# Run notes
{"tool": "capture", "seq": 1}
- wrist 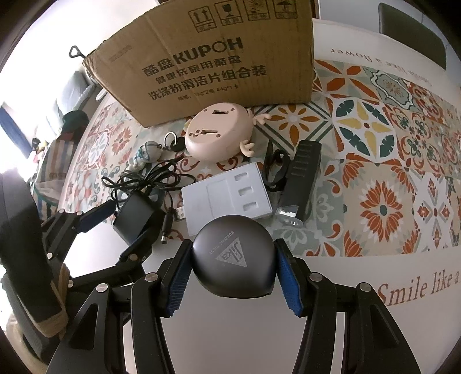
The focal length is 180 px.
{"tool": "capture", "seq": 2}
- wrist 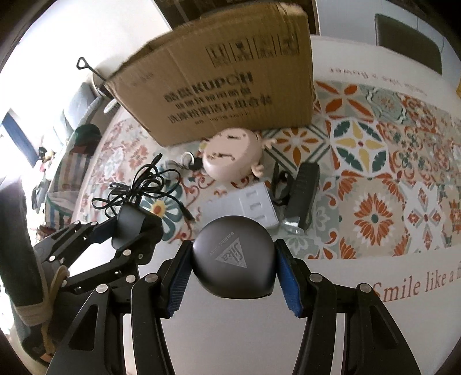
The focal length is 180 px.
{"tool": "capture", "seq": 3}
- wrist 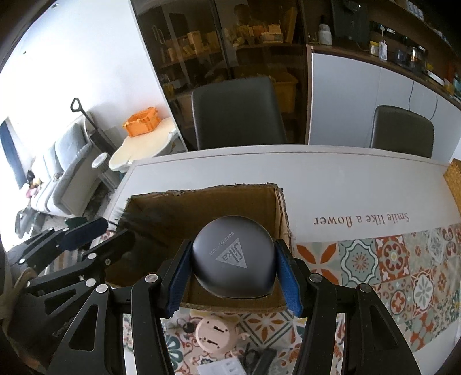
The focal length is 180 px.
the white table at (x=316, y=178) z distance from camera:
40 cm
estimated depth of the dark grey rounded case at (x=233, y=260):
10 cm
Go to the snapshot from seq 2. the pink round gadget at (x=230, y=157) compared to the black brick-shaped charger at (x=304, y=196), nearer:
the black brick-shaped charger
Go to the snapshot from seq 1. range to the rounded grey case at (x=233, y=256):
10 cm
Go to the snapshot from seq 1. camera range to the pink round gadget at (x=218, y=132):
15 cm
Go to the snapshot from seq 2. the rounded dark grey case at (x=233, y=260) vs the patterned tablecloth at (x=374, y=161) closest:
the rounded dark grey case
